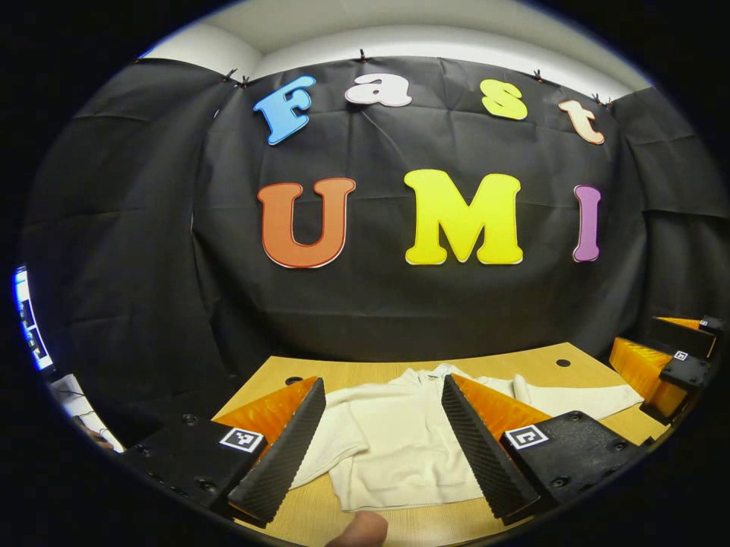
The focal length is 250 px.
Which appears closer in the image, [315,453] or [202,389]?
[315,453]

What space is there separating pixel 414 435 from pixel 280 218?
2.386ft

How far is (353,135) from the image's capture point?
654 mm

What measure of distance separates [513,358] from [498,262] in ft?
1.240

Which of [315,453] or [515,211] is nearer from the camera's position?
[315,453]

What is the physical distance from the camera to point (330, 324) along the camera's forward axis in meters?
0.712

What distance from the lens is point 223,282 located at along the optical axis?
731mm

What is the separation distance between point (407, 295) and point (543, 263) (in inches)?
17.38

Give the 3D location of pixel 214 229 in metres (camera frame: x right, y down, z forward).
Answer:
(-0.498, -0.167, 0.677)

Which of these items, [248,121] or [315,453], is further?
[248,121]

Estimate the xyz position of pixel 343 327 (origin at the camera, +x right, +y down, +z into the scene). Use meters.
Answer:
(-0.066, 0.181, 0.710)

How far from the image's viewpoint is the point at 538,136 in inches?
21.96

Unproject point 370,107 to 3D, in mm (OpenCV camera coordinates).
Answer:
(3, -627, 631)

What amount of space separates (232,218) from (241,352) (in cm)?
53.9

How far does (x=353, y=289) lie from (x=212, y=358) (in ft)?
2.052

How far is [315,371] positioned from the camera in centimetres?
66.2

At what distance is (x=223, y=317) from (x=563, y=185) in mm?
1282

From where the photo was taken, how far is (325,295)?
27.70 inches

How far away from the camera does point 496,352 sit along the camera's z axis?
2.217 feet

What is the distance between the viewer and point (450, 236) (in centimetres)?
62.6

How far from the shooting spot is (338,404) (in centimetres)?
46.8
